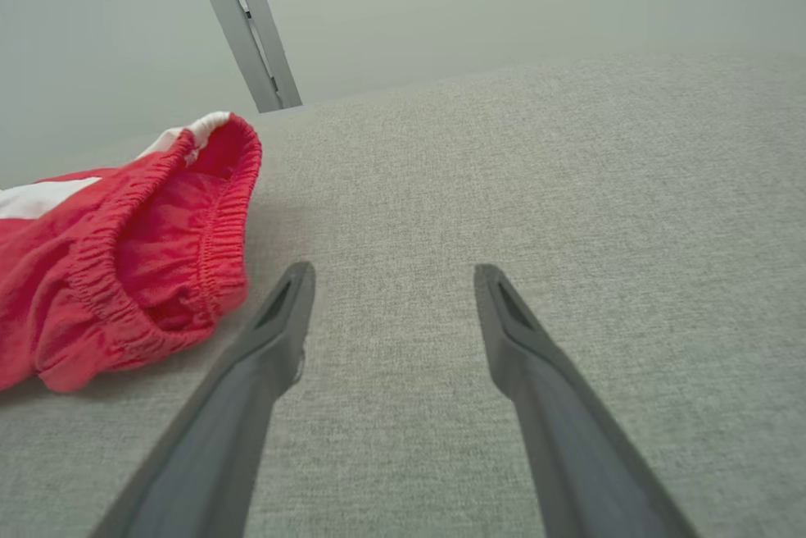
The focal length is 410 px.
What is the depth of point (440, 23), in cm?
58.3
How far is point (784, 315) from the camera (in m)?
0.14
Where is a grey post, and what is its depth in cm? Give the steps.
Pixel: (244, 25)
Edges: (224, 34), (272, 16)
Size in the image = √((272 - 224)² + (34 - 16)²) = 51 px
Physical size ≈ 7.8 cm
Distance = focal length × physical size / size in the image = 410 × 7.8 / 51 = 62.7 cm
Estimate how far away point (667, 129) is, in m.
0.23
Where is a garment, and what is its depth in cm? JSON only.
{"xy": [78, 284], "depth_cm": 14.0}
